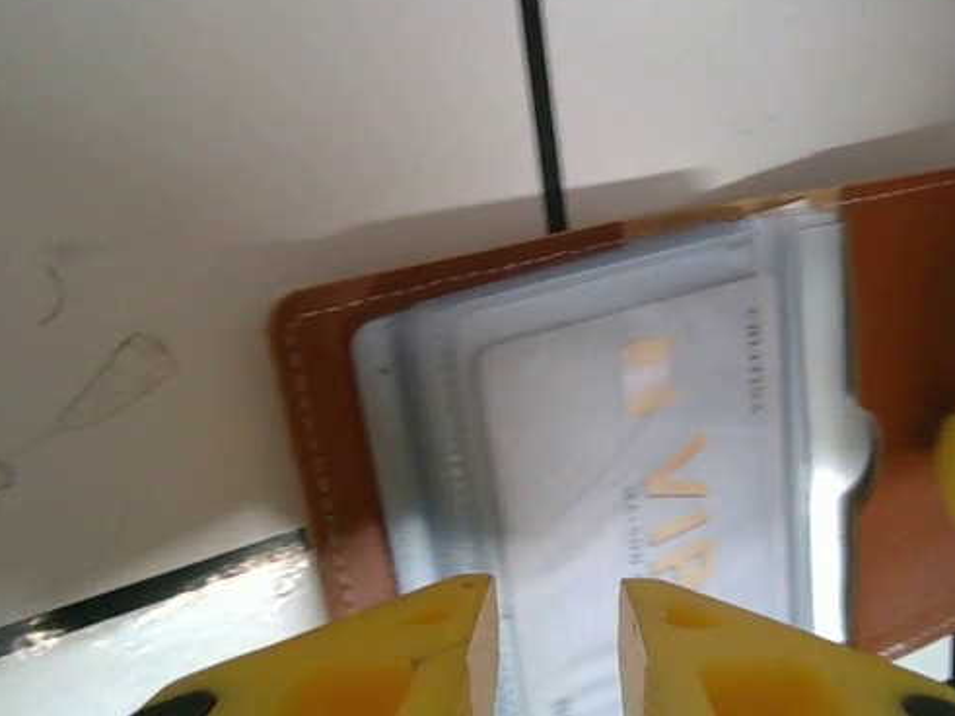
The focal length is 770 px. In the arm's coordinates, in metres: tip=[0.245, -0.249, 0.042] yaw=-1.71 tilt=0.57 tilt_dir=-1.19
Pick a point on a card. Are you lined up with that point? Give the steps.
Card: pixel (648, 448)
Spot straight below the gripper: (490, 548)
Offset right in the image ≈ 0.027 m
Offset up in the image ≈ 0.011 m
Image right, in the arm's axes = (cos(yaw), sin(yaw)) = (cos(-1.71), sin(-1.71)) = (-0.139, -0.990)
Image up, in the arm's axes = (-sin(yaw), cos(yaw)) = (0.990, -0.139)
Move = offset right · image right + offset up · image up = 0.027 · (-0.139, -0.990) + 0.011 · (0.990, -0.139) = (0.007, -0.028) m
Goal = tip + move = (0.245, -0.249) + (0.007, -0.028) = (0.252, -0.277) m
Length of the move = √(0.007² + (-0.028)²) = 0.029 m
Lined up (within 0.02 m)? 0.029 ≥ 0.02, so no
